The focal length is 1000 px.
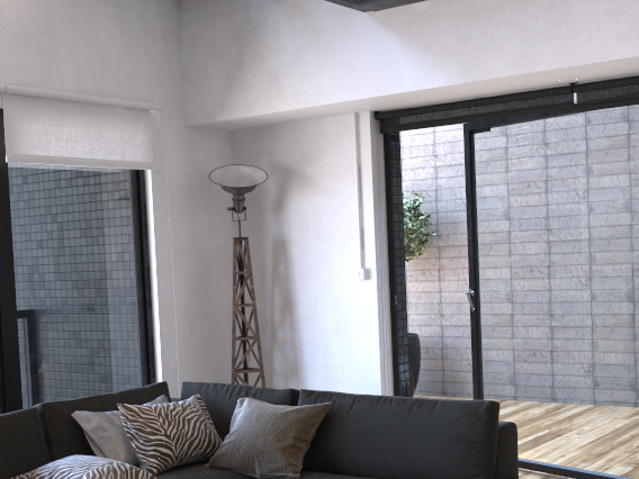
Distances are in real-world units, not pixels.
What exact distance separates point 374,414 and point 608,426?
1.80 meters

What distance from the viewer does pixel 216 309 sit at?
586cm

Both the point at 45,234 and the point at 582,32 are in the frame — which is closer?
the point at 582,32

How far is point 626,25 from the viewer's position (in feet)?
13.9

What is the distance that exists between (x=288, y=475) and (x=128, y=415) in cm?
75

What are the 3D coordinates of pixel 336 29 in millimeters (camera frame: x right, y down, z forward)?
(86, -1050, 5099)

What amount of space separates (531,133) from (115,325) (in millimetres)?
2551

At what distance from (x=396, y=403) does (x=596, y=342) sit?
1.72 meters

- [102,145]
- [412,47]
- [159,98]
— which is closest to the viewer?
[412,47]

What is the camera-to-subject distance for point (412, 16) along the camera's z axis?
4843 millimetres

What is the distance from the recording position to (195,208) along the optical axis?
5.75 meters

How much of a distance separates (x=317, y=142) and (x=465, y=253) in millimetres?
3356

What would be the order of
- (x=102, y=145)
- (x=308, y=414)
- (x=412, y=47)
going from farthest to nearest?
(x=102, y=145)
(x=412, y=47)
(x=308, y=414)

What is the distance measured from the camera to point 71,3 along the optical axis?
5.08 metres

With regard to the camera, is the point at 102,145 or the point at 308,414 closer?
the point at 308,414

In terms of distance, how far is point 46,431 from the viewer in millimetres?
4239

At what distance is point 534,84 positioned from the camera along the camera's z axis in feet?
15.9

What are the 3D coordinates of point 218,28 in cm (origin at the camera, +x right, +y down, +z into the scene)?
(-55, -115, 555)

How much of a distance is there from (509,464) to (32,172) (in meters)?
2.69

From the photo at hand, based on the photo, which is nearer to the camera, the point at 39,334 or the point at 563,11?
the point at 563,11

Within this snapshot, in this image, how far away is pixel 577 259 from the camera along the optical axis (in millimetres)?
5462

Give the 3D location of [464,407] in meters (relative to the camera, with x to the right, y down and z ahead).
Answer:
(0.57, 0.66, 3.92)

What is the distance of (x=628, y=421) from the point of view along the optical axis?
5218 millimetres
